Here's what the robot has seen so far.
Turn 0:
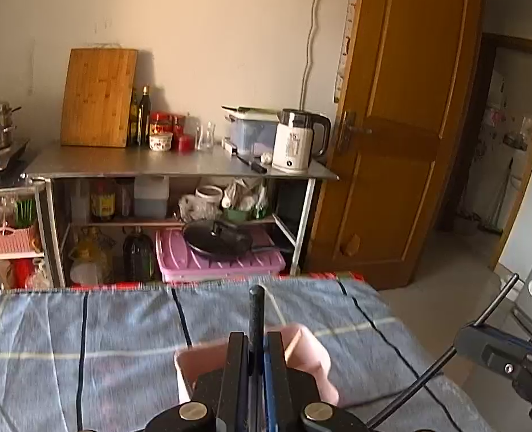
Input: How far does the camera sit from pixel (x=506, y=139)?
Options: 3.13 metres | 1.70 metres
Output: 3.13 metres
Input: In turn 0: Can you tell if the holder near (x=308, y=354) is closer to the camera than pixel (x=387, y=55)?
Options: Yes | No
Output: Yes
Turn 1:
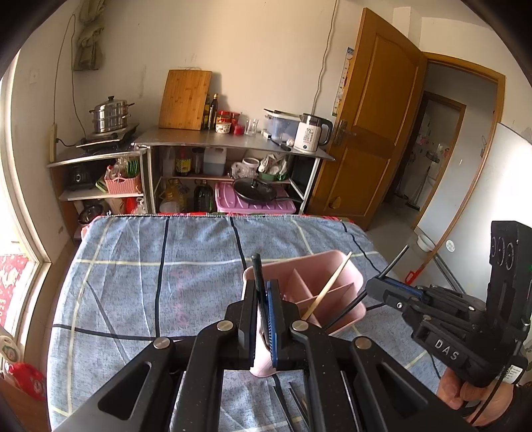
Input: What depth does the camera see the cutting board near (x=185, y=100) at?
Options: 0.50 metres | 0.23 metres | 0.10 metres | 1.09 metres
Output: 1.09 metres
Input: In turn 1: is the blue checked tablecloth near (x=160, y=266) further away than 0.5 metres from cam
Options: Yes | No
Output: No
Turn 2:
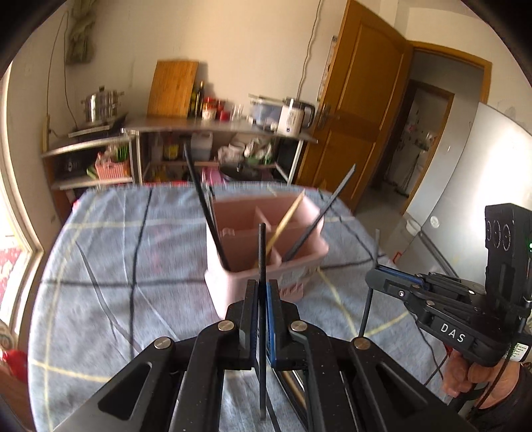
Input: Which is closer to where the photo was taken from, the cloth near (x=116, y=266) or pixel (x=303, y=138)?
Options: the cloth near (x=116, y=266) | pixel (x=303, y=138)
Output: the cloth near (x=116, y=266)
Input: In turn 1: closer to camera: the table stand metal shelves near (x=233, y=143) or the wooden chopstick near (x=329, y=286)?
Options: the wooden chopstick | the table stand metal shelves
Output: the wooden chopstick
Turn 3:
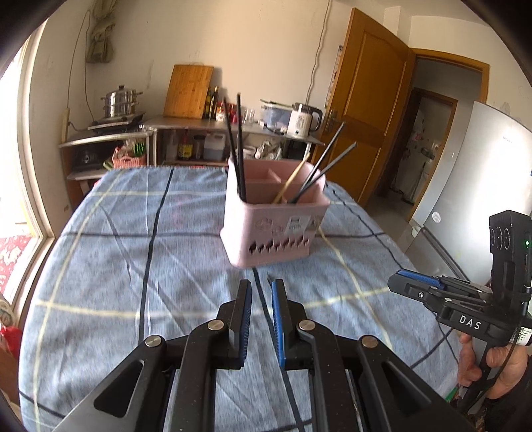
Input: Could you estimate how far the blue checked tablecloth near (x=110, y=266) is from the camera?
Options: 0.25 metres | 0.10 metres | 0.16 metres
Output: 0.25 metres
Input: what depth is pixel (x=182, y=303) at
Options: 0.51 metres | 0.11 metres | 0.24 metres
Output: 0.24 metres
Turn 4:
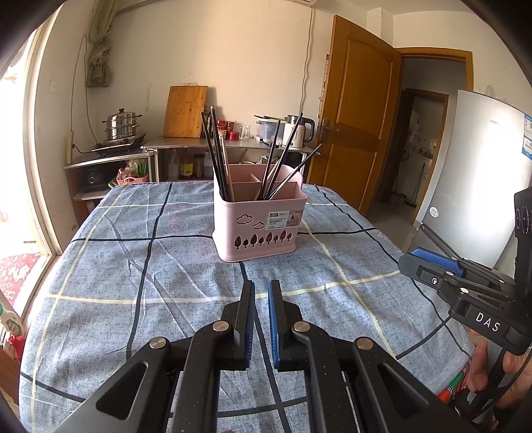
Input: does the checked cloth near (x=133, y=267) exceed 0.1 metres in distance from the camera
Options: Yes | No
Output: Yes
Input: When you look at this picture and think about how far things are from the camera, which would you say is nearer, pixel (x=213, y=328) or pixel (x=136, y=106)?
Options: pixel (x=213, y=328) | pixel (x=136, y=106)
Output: pixel (x=213, y=328)
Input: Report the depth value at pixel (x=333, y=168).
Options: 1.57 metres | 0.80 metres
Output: 1.57 metres
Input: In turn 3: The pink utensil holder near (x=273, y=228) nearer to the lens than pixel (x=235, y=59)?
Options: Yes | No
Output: Yes
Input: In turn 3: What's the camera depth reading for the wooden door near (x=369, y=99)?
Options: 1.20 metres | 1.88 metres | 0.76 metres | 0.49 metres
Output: 1.20 metres
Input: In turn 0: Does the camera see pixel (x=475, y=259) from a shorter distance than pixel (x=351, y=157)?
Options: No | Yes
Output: No
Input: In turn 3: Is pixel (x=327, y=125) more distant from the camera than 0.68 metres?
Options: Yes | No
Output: Yes
